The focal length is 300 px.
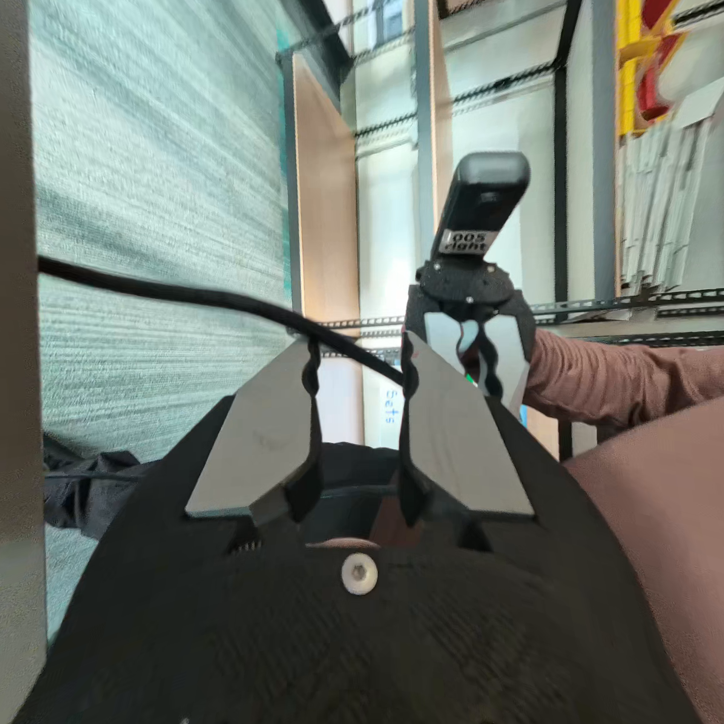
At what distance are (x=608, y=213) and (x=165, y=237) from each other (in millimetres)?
1272

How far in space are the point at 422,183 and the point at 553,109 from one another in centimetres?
92.7

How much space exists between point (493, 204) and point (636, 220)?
1.01 meters

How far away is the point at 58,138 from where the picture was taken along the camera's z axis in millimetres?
640

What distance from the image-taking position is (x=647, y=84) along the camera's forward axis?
1082 millimetres

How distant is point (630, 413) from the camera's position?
343 millimetres

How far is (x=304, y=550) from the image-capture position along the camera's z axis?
53mm

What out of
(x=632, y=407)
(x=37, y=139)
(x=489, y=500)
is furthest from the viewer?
(x=37, y=139)

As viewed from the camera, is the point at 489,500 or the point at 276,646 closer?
the point at 276,646

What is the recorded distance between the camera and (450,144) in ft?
5.01

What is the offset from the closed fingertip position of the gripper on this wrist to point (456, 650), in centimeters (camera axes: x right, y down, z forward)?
(1.3, 5.5, -11.0)

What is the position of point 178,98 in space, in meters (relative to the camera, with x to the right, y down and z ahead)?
(-0.539, -0.771, 0.890)

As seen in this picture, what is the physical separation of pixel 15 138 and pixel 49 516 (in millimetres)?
709

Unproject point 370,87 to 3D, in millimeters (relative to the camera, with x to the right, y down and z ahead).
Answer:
(49, -1644, 1820)

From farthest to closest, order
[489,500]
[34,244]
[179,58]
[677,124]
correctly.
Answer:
[179,58]
[677,124]
[34,244]
[489,500]

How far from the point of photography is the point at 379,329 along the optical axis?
1798 millimetres

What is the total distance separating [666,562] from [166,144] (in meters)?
1.23

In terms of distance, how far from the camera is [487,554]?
0.187 ft

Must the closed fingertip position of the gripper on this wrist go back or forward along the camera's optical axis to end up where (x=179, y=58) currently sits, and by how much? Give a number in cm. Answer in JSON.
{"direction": "forward", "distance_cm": 74.4}

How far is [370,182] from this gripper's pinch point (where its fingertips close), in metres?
2.00

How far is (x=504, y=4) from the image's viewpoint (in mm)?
1533

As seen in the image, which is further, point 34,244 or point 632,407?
point 632,407

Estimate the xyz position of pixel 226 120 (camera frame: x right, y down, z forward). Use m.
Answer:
(-0.471, -0.835, 1.052)

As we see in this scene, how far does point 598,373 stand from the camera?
333mm

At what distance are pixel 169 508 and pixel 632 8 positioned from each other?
1513 millimetres

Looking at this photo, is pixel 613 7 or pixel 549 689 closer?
pixel 549 689

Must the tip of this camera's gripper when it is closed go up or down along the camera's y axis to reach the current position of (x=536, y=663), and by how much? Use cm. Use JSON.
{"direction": "down", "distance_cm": 5.6}
